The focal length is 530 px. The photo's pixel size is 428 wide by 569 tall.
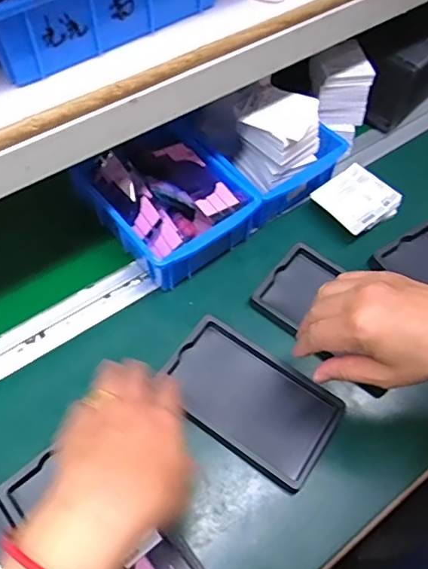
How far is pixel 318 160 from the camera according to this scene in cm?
56.9

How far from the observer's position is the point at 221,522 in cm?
44.6

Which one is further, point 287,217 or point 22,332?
point 287,217

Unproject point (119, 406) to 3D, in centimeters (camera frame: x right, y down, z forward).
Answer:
(-6.1, 7.9, 34.9)

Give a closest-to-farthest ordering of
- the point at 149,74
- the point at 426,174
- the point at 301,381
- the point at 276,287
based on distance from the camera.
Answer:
the point at 149,74 < the point at 301,381 < the point at 276,287 < the point at 426,174

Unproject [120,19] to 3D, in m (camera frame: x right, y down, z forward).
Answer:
(-0.069, -0.197, 0.386)

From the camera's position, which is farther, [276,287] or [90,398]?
[276,287]

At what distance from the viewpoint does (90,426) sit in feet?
1.117

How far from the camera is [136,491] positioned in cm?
29.5

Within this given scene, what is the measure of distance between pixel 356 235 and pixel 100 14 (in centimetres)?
33.9

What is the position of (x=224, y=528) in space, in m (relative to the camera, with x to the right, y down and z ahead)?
(0.009, 0.201, 0.444)

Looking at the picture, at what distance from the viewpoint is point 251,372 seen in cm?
51.5

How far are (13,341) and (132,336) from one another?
11.6 centimetres

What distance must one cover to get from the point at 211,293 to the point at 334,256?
141 millimetres

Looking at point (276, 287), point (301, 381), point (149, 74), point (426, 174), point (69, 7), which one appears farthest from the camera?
point (426, 174)

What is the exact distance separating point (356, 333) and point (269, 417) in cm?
17.5

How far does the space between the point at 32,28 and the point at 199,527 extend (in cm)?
39.6

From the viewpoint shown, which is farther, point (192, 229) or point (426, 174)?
point (426, 174)

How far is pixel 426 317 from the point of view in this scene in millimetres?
361

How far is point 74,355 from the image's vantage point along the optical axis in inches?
20.60

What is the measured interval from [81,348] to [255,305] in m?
0.178

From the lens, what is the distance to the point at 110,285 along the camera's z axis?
566mm

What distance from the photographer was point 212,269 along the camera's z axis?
56.6 centimetres
